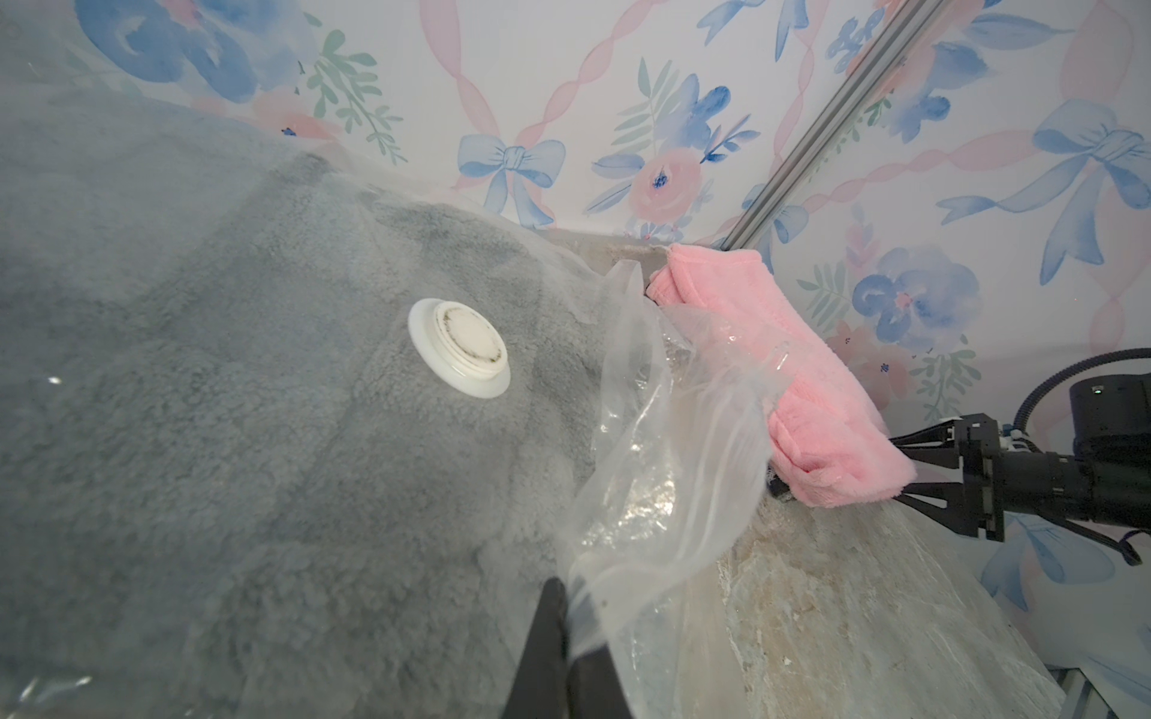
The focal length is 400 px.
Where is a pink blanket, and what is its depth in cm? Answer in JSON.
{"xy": [837, 460], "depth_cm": 40.0}
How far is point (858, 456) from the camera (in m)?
0.400
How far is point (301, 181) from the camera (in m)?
0.220
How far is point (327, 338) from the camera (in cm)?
17.0
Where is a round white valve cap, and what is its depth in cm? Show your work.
Position in the image: (457, 340)
Edges: (417, 302), (505, 390)
Apparent span = sqrt((505 - 417)^2 + (390 - 302)^2) = 124 px
Physical span ≈ 6.0 cm
Depth = focal length * physical span / apparent span = 400 * 6.0 / 124 = 19.4 cm
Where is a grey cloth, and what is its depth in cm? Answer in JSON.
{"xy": [277, 520], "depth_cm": 12.3}
